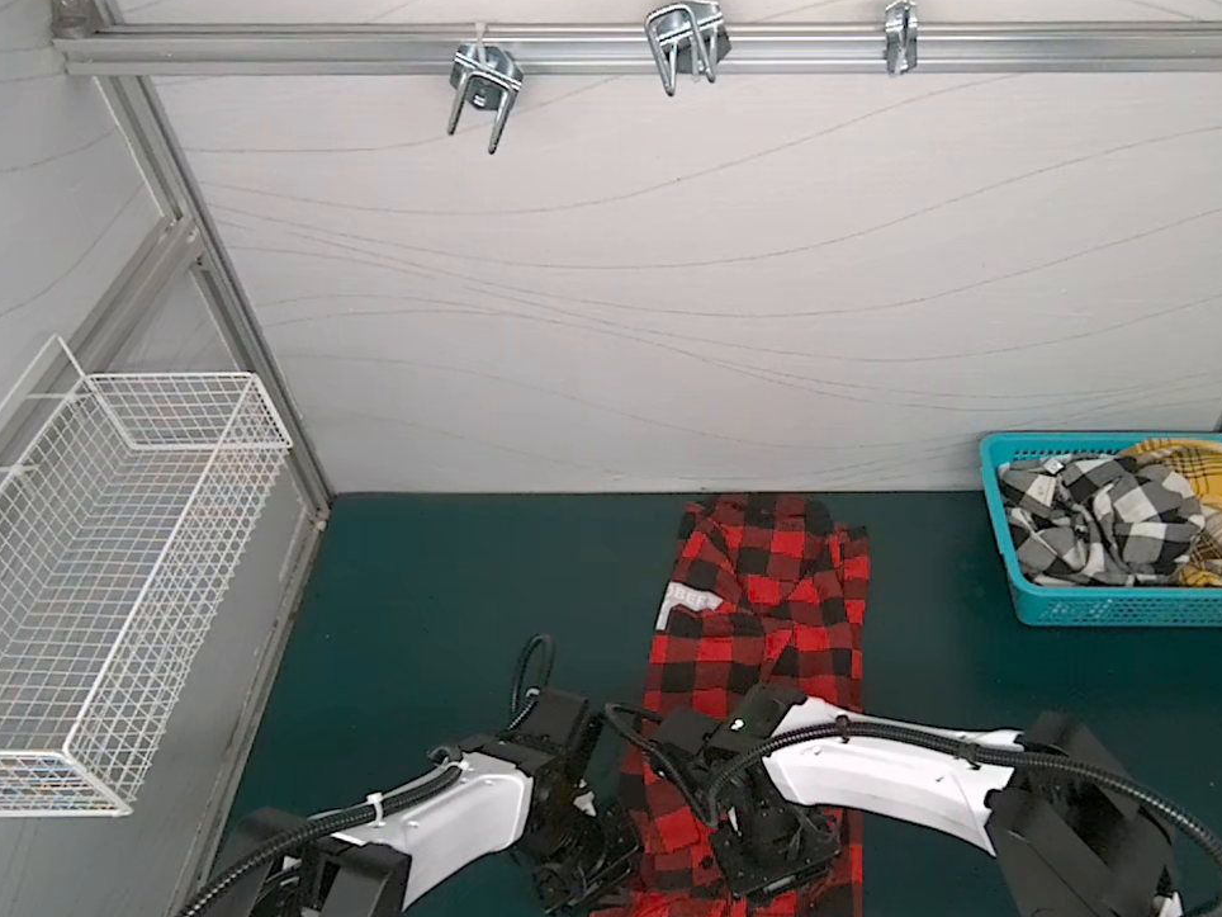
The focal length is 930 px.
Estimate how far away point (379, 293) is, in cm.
103.8
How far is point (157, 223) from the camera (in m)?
0.93
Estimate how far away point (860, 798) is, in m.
0.60
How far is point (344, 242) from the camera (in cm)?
99.6
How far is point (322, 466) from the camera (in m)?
1.24
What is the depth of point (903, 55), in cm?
80.4
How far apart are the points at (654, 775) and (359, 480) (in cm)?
73.5
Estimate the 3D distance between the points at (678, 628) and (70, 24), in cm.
79.2
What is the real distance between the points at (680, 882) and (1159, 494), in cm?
69.9
